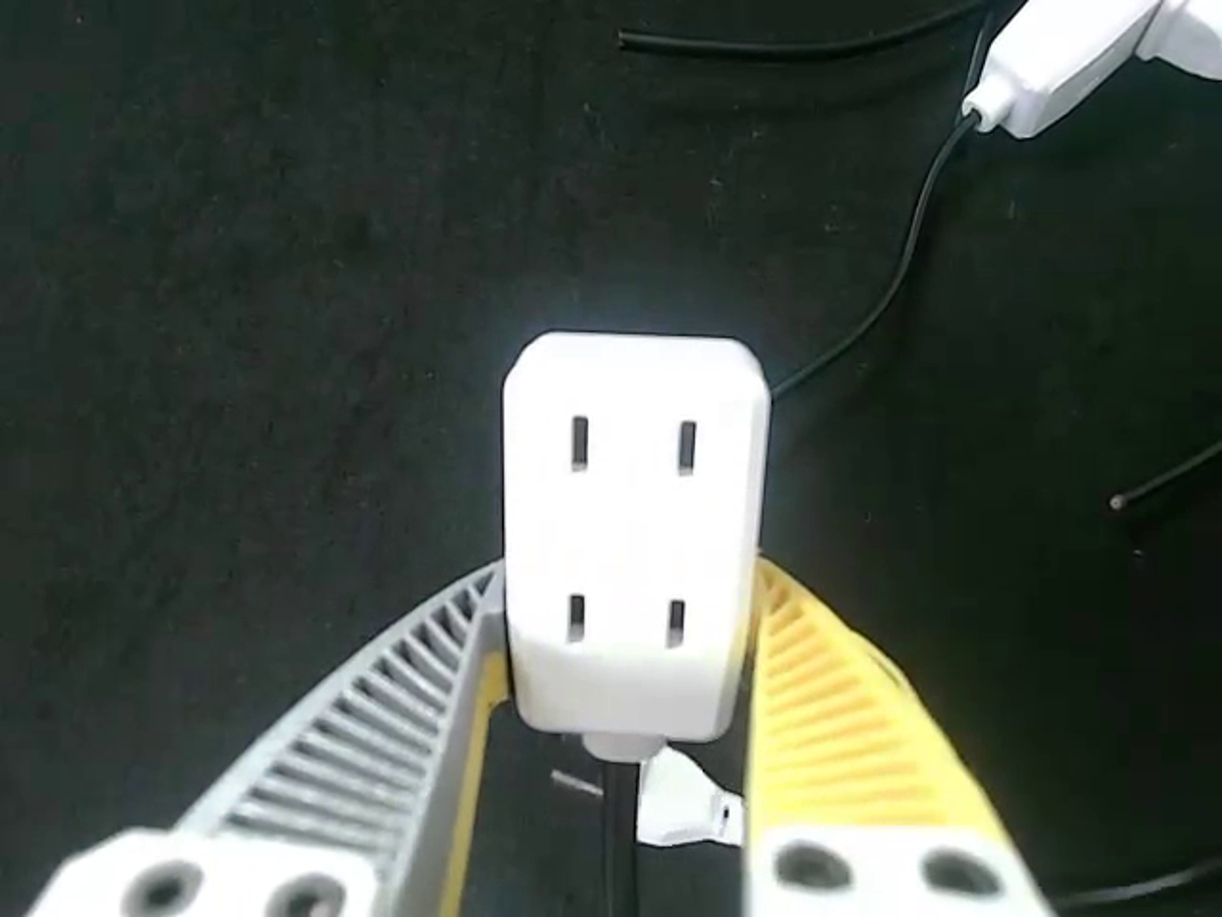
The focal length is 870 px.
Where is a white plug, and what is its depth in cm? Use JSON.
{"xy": [634, 434], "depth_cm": 10.4}
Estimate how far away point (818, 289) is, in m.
0.218
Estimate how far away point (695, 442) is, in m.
0.104
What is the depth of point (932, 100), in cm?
22.4
